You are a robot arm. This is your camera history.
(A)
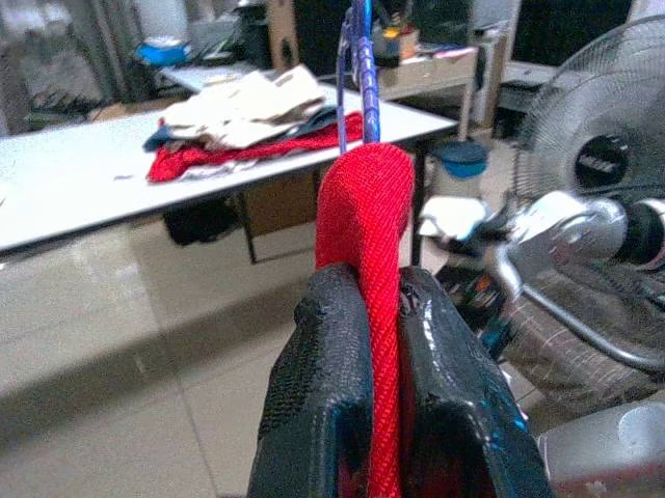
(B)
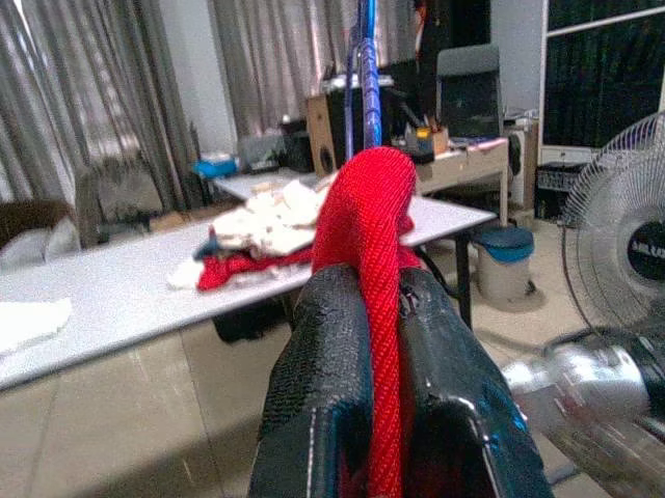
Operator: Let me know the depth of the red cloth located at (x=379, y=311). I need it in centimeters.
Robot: Around 7.0 centimetres.
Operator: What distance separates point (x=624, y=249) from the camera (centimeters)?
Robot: Around 74.4 centimetres.
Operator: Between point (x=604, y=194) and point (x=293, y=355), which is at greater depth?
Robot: Point (x=604, y=194).
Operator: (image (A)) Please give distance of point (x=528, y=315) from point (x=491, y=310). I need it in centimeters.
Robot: Around 62.8 centimetres.
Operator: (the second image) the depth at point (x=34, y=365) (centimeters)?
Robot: Around 68.5 centimetres.
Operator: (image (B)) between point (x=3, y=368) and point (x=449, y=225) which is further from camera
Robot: Point (x=449, y=225).
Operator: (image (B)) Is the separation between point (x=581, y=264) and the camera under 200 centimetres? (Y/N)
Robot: Y.
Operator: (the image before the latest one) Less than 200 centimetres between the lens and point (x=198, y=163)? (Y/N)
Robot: Y.
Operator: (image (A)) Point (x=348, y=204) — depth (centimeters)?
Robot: Around 8.4 centimetres.
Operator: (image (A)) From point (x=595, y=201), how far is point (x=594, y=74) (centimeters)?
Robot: Around 48.1 centimetres.
